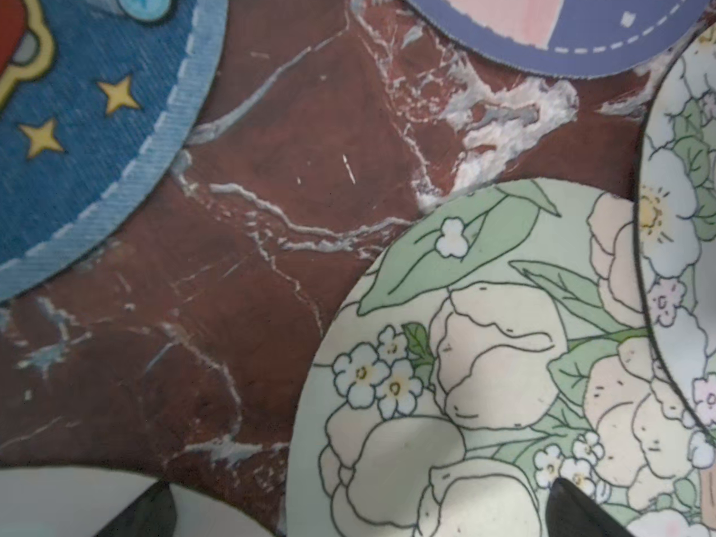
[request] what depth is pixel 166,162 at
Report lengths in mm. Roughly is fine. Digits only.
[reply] 101
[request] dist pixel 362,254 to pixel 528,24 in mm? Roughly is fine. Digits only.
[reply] 93
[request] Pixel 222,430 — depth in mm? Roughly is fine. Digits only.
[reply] 102
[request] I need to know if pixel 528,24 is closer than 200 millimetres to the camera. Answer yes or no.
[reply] yes
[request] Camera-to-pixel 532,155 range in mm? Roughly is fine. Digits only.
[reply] 129
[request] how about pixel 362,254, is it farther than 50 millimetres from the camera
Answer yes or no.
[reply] yes
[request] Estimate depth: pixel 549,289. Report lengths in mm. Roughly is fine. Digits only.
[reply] 126
